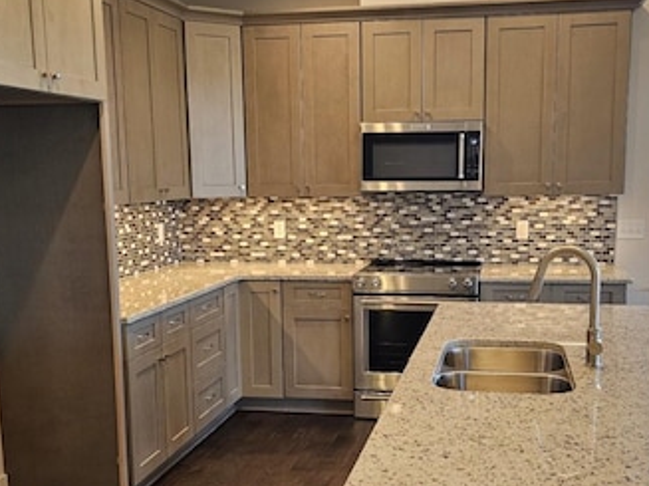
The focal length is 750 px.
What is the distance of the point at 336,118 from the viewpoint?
4.67 meters

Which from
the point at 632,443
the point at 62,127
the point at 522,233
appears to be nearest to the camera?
the point at 632,443

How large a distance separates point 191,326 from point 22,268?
35.9 inches

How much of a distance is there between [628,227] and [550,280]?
835 mm

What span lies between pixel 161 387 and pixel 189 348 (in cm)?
34

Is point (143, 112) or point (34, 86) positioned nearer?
point (34, 86)

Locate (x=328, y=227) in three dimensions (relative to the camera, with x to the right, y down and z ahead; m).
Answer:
(0.03, -0.10, 5.01)

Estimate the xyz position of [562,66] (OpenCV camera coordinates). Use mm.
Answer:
(1373, -1011, 4361)

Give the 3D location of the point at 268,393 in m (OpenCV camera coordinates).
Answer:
(-0.34, 0.92, 4.56)

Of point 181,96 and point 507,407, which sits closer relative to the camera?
point 507,407

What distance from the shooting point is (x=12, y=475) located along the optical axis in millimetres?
3365

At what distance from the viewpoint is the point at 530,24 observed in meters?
4.37

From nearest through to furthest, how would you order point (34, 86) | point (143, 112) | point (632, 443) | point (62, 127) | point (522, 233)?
point (632, 443), point (34, 86), point (62, 127), point (143, 112), point (522, 233)

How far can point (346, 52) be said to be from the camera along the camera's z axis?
461 cm

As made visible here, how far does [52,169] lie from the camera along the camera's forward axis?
3.18 m

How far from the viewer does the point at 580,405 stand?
1761 mm

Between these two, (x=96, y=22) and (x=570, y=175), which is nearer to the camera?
(x=96, y=22)

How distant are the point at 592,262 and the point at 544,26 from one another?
106 inches

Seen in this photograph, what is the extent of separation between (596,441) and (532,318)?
126cm

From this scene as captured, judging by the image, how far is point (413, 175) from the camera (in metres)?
4.51

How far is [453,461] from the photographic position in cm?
141

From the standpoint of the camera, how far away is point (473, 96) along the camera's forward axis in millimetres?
4468

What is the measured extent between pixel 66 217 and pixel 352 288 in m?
1.76
